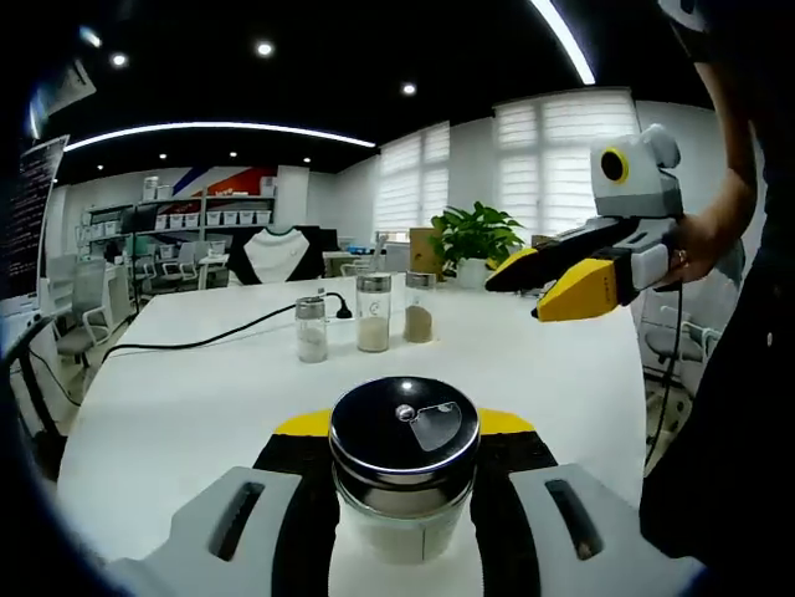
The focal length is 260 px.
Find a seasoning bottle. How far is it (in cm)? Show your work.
Position in the image: (374, 286)
Edges: (373, 274), (373, 351)
Apparent span = 351 - 274 = 77 px
Real span ≈ 12.2 cm
Depth = focal length × real span / apparent span = 260 × 12.2 / 77 = 41.2 cm
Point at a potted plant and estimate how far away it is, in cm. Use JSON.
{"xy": [476, 241], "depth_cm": 99.1}
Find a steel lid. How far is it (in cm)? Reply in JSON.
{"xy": [401, 432], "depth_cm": 7.3}
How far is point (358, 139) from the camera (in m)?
3.606
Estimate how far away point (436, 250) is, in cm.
102.6
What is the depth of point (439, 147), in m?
3.214
